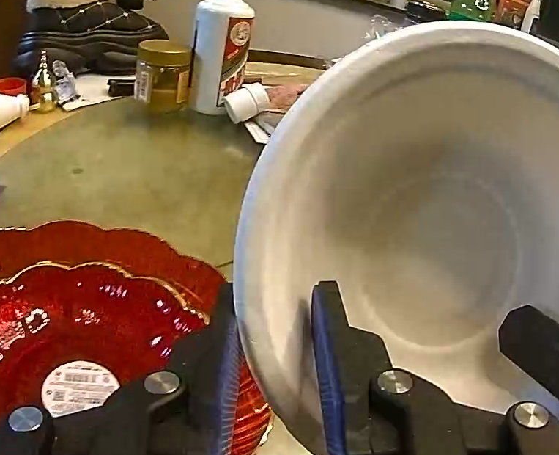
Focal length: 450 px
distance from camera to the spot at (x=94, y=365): 23.1cm
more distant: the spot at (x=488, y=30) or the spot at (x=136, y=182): the spot at (x=136, y=182)
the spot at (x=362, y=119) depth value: 11.9cm
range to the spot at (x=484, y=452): 6.7cm
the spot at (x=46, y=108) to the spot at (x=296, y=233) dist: 57.1cm
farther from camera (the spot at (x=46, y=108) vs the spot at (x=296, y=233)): the spot at (x=46, y=108)
